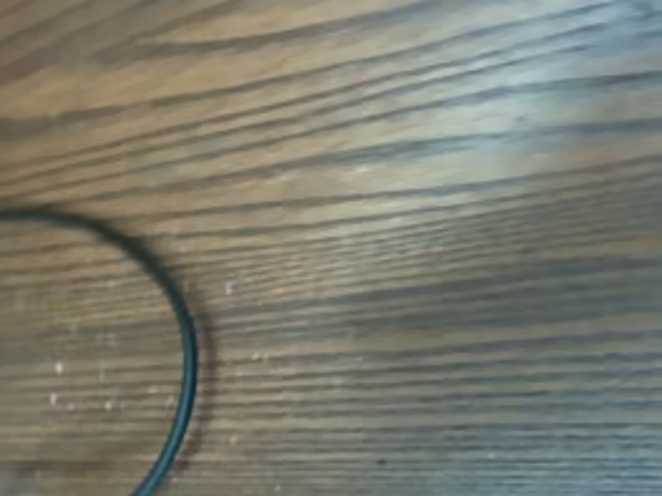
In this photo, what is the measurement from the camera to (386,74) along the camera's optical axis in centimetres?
19.6

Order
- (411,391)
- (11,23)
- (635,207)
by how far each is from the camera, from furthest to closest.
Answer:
(11,23) → (411,391) → (635,207)

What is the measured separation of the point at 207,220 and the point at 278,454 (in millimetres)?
66

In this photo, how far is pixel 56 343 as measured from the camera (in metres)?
0.239

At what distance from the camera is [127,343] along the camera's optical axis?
231mm

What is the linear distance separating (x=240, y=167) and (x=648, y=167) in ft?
0.314

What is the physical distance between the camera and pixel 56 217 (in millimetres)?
231

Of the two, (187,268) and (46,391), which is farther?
(46,391)

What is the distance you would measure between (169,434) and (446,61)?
125 mm

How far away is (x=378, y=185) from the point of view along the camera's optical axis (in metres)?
0.200

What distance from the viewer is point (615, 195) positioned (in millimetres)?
183

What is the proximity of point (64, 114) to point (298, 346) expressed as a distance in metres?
0.092

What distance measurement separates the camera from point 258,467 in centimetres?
22.2

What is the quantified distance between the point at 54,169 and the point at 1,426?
0.087 metres

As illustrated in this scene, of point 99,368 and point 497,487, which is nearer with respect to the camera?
point 497,487

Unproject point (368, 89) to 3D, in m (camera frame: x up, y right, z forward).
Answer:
(0.037, 0.008, 0.197)

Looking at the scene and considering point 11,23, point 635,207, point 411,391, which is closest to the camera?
point 635,207

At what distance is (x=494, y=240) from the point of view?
0.632 ft

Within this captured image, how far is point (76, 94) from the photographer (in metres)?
0.224

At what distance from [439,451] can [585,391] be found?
39mm

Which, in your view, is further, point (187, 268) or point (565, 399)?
point (187, 268)

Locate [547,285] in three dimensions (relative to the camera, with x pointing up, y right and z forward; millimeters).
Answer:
(-9, 49, 190)

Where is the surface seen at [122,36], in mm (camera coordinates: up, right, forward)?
(55, -56, 217)
